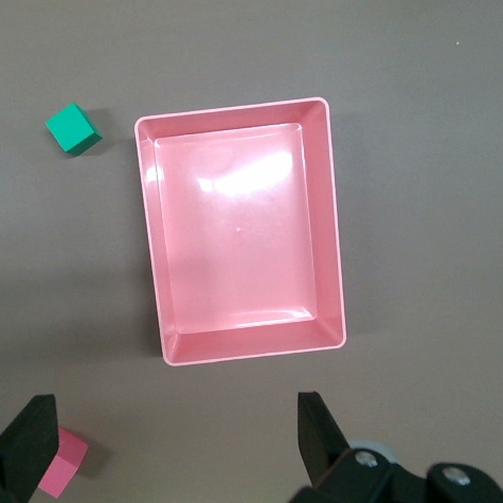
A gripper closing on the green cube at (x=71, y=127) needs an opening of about 5.2 centimetres.
